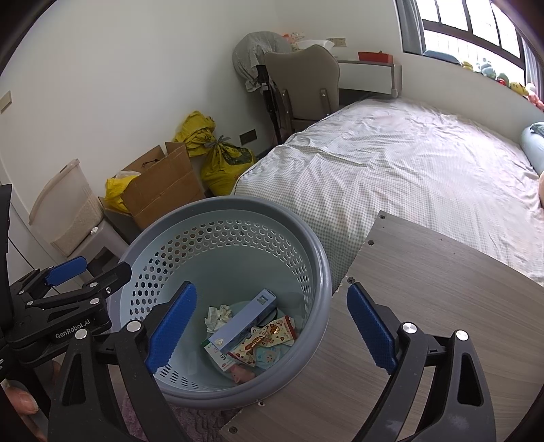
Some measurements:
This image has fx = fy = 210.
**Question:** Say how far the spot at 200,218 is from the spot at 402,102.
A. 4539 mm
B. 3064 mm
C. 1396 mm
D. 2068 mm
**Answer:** C. 1396 mm

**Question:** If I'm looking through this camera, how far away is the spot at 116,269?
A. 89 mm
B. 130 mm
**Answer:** B. 130 mm

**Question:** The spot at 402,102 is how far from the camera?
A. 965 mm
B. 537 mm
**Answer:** A. 965 mm

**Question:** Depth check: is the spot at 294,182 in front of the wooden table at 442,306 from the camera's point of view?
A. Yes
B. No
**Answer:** B. No

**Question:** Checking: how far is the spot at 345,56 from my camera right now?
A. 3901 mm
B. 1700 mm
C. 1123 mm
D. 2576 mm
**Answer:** C. 1123 mm

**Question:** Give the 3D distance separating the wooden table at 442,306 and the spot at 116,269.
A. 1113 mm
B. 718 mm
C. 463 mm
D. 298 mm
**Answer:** D. 298 mm

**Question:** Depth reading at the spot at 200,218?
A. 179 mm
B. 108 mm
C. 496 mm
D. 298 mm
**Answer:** D. 298 mm

